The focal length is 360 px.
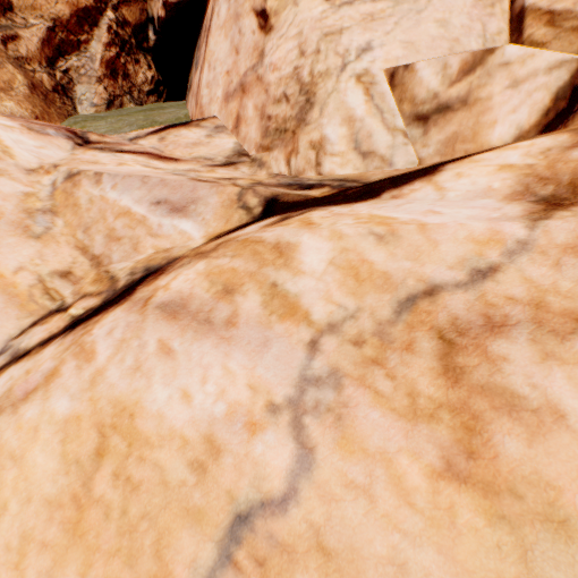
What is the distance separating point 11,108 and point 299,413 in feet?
43.7

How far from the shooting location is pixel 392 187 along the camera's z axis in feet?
14.8

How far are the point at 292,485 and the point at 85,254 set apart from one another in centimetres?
489

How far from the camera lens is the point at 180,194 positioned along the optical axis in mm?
5623

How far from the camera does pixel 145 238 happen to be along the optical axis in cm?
545

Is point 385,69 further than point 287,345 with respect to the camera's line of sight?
Yes

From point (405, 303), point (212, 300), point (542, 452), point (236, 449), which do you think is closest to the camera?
point (542, 452)

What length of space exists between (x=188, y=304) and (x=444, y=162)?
12.1 feet

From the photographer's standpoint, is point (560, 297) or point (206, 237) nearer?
point (560, 297)

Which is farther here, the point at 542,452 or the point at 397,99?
the point at 397,99

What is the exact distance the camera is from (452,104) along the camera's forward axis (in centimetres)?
516

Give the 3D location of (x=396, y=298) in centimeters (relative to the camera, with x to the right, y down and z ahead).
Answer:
(85, 7, 297)

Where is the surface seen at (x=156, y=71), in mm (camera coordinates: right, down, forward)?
(-6419, -10545, 16524)

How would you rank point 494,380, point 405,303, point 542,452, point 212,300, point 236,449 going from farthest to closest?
point 212,300 > point 405,303 > point 236,449 > point 494,380 > point 542,452

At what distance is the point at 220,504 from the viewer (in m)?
2.47

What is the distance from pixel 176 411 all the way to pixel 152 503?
2.00ft

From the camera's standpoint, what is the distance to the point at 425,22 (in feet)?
20.6

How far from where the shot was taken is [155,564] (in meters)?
2.35

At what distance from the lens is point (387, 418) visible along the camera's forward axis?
2571 mm

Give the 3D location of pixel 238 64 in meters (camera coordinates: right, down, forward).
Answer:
(-1.23, -5.48, 8.38)

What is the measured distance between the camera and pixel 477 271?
2.82m

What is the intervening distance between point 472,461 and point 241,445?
1.47 m

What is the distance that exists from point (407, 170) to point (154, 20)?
50.2ft
